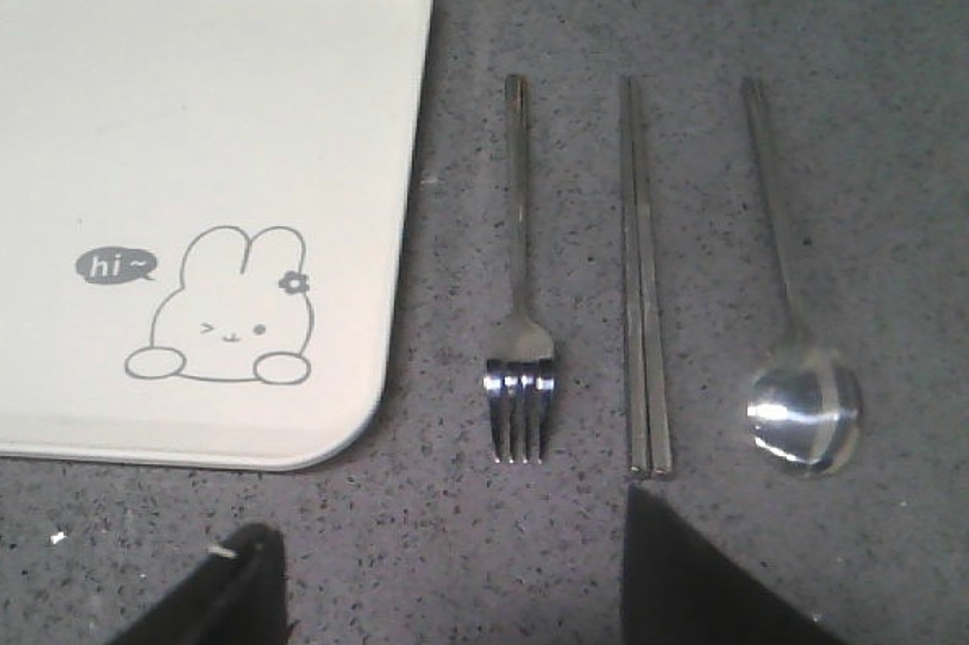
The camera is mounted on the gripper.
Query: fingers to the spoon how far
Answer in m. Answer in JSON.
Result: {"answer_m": 0.201}
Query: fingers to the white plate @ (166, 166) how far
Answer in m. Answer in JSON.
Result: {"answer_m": 0.278}
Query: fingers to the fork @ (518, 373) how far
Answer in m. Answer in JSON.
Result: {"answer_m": 0.171}
